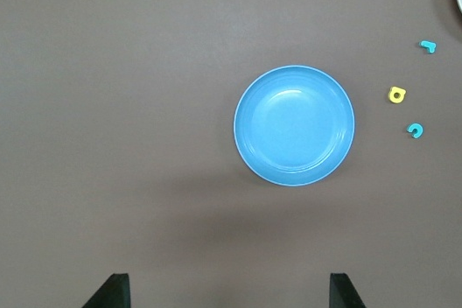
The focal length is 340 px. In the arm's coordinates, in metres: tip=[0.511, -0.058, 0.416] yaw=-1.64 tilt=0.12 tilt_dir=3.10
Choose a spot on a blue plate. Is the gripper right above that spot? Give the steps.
Blue plate: at (295, 115)
Where the gripper would land: (245, 139)
Error right in the picture ≈ 0.084 m
Error up in the picture ≈ 0.037 m
Picture right, in the arm's axes = (cos(yaw), sin(yaw)) = (cos(-1.64), sin(-1.64)) = (-0.069, -0.998)
Picture up, in the arm's axes = (-sin(yaw), cos(yaw)) = (0.998, -0.069)
Move = error right × picture right + error up × picture up = 0.084 × (-0.069, -0.998) + 0.037 × (0.998, -0.069) = (0.031, -0.086) m
New position = tip + move = (0.511, -0.058) + (0.031, -0.086) = (0.542, -0.144) m
Length of the move = √(0.031² + (-0.086)²) = 0.091 m
Lined up (within 0.02 m)? 0.091 ≥ 0.02, so no
